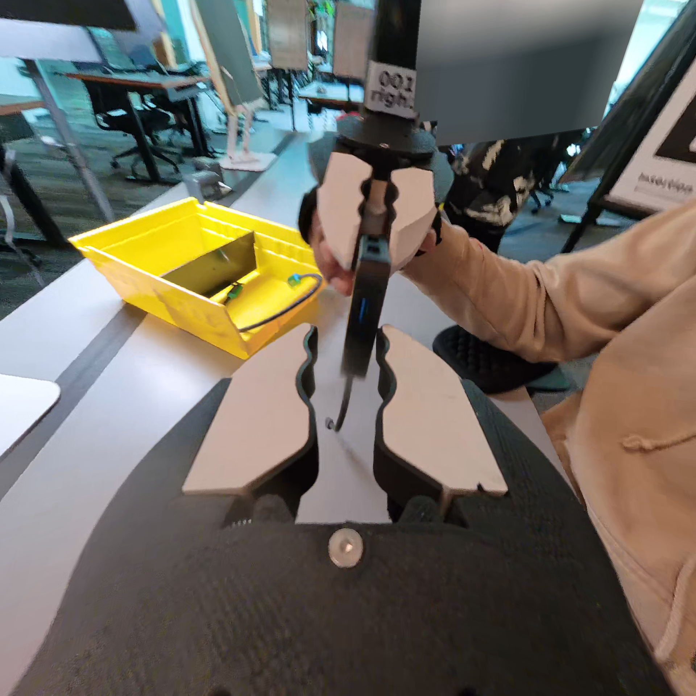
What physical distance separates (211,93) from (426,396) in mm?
5170

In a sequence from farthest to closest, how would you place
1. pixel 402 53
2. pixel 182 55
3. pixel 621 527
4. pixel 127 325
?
pixel 182 55 > pixel 127 325 > pixel 621 527 > pixel 402 53

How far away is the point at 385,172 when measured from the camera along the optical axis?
0.202m

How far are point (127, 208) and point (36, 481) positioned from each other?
287.3cm

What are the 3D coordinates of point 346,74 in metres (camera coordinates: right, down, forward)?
(-0.009, -1.842, 1.967)

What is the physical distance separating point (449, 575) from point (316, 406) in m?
0.321

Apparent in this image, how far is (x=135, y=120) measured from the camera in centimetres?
249.1

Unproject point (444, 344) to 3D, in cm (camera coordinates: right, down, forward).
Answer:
(14.2, -0.5, 43.0)

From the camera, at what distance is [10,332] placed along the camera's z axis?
16.21 inches

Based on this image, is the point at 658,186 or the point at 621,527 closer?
the point at 621,527

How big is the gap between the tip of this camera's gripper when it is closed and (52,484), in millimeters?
344

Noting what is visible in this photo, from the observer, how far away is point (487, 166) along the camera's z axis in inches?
35.39

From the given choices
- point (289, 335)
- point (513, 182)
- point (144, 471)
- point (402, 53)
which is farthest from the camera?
point (513, 182)

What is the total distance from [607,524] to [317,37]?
5.965 meters

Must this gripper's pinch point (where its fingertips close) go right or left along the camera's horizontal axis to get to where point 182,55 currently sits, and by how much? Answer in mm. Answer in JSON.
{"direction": "left", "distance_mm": 2430}

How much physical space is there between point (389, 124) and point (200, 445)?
0.240m

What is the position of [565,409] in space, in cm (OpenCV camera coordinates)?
(29.3, 8.2, 39.3)

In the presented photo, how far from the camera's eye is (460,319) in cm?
38.4

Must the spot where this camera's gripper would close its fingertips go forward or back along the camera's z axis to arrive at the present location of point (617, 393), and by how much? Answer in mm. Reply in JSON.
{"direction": "forward", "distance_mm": 160}

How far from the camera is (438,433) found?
7.6cm

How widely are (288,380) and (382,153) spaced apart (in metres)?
0.176

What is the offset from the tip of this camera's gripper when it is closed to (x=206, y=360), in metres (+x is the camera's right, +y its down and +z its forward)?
(-0.194, 0.026, 0.257)

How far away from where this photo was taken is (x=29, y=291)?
156.4 cm

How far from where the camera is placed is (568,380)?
1.622 feet

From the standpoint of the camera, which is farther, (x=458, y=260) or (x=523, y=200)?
(x=523, y=200)

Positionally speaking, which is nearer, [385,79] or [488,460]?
[488,460]

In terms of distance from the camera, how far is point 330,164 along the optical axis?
17.9cm
